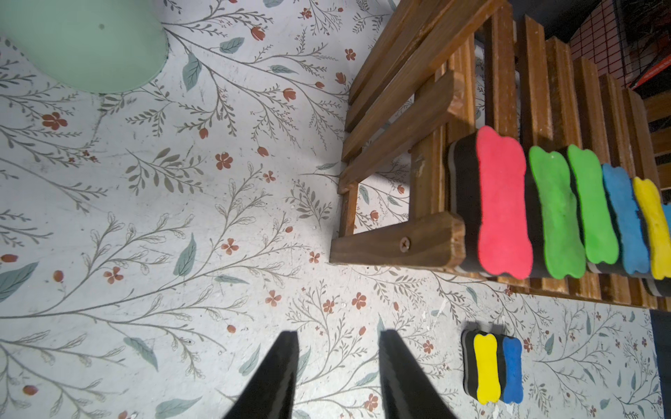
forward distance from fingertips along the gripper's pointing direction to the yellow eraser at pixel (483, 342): 123 millimetres
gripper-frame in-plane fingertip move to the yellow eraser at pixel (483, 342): 180 millimetres to the right, 176 millimetres down
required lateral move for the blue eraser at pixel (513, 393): right
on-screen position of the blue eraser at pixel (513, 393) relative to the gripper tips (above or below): below
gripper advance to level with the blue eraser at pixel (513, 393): 98 millimetres
